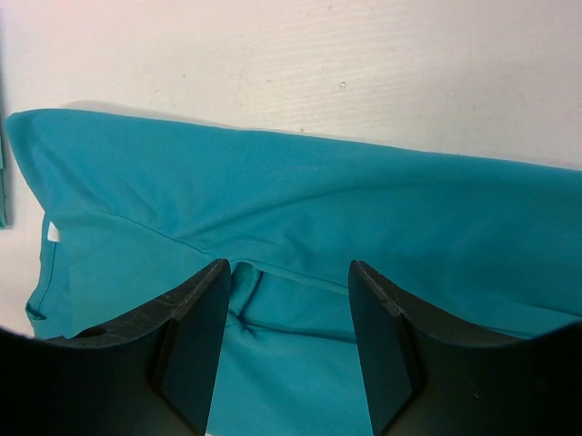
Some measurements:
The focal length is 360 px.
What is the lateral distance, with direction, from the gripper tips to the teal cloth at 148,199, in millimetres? left: 107 millimetres
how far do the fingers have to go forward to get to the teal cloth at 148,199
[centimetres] 10.9 centimetres
